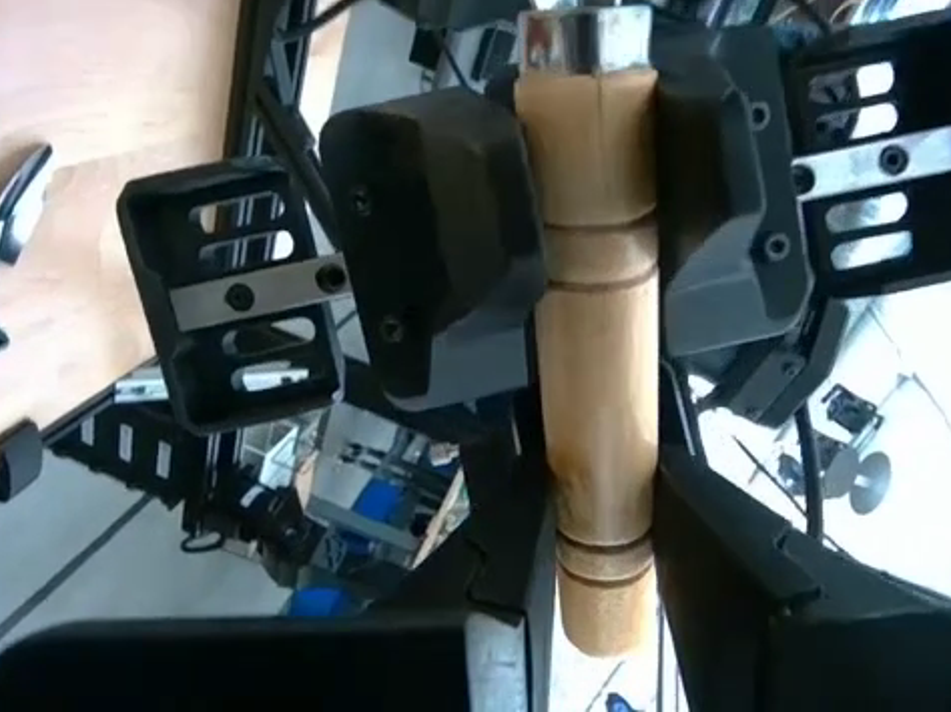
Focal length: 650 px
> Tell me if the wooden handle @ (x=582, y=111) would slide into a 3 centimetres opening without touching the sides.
yes
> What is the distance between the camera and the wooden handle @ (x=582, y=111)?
7.4 centimetres
